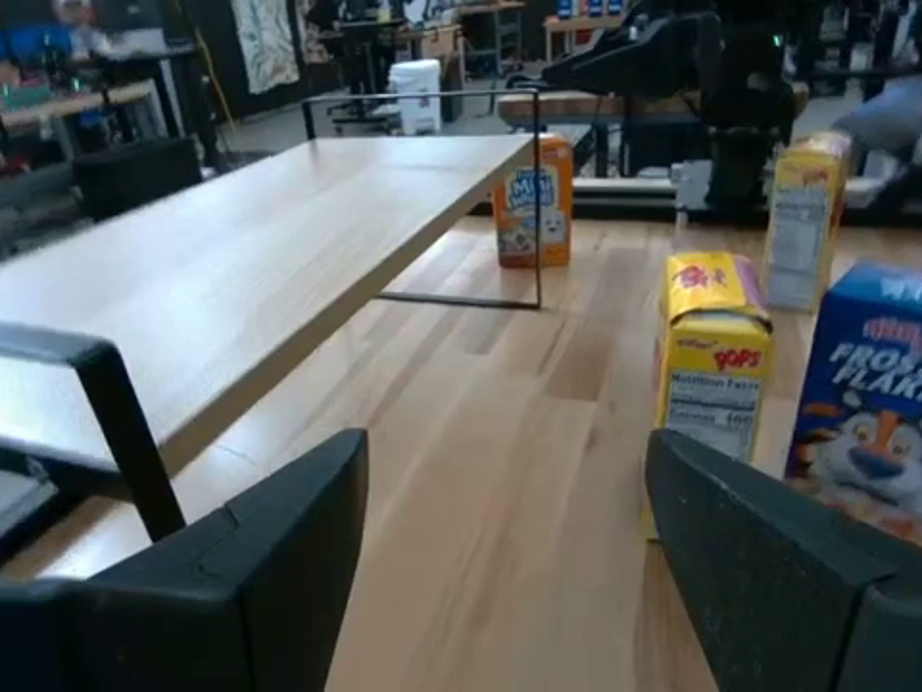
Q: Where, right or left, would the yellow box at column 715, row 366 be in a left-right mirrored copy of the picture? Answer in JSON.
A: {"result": "left"}
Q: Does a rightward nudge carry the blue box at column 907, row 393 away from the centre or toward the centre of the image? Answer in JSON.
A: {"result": "away from the centre"}
